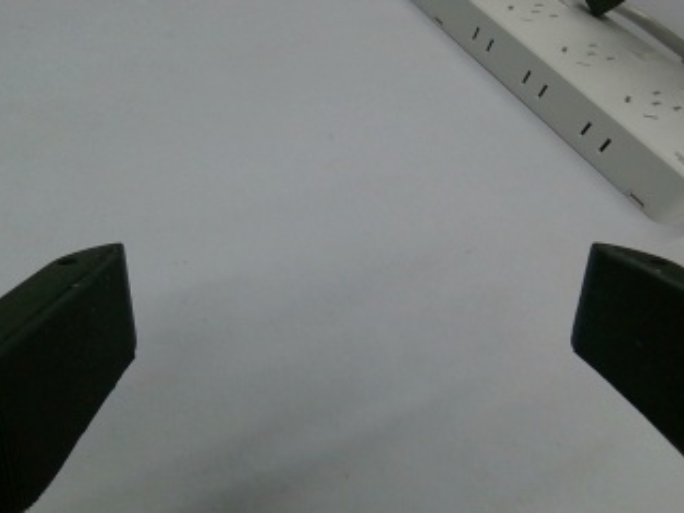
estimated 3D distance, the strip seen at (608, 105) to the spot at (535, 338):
131 millimetres
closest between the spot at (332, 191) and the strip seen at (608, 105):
the spot at (332, 191)
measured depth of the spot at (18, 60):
200 millimetres
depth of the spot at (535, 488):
136 millimetres
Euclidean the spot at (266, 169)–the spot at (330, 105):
55 millimetres
